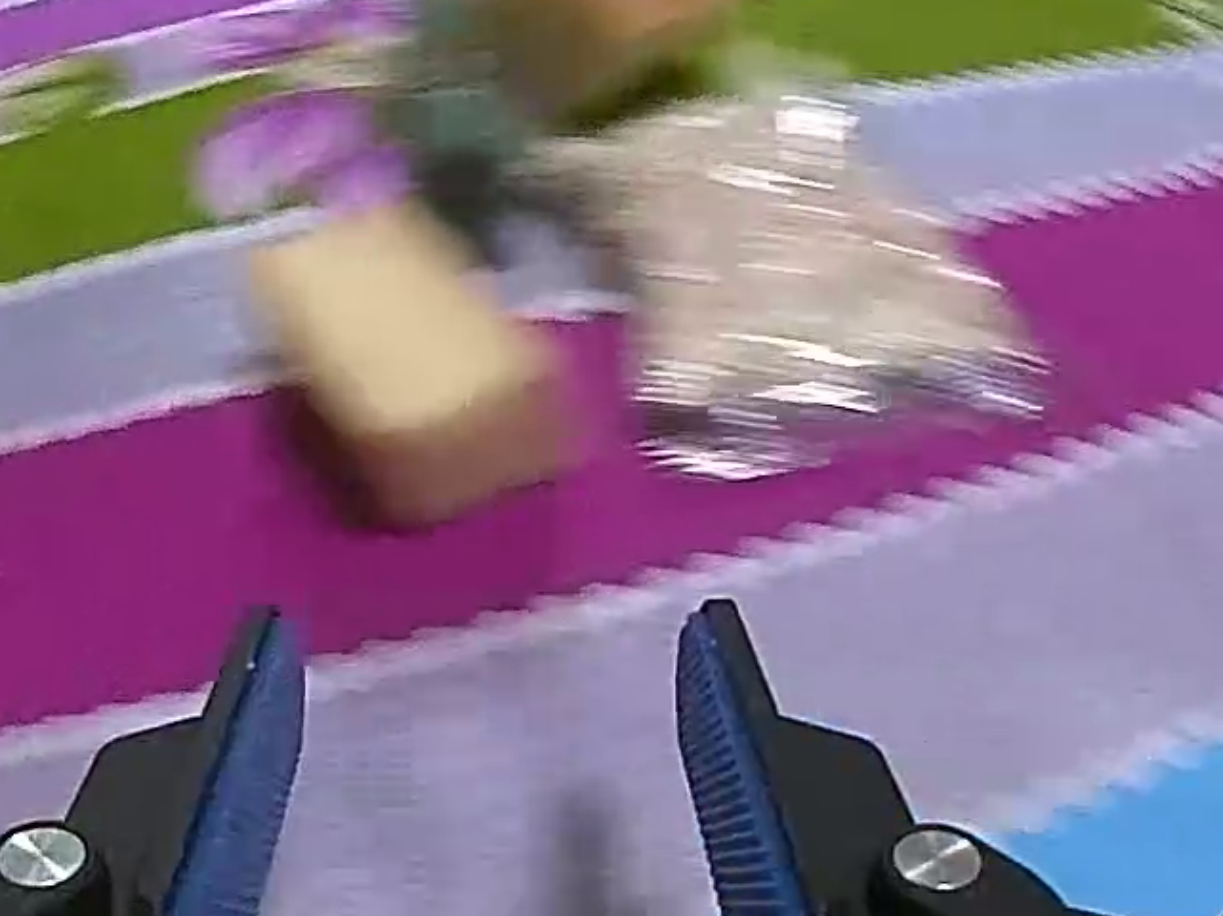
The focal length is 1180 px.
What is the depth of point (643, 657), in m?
0.172
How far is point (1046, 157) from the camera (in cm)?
25.1
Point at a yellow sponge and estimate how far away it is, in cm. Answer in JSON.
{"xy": [447, 405], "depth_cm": 17.6}
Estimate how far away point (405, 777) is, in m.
0.161
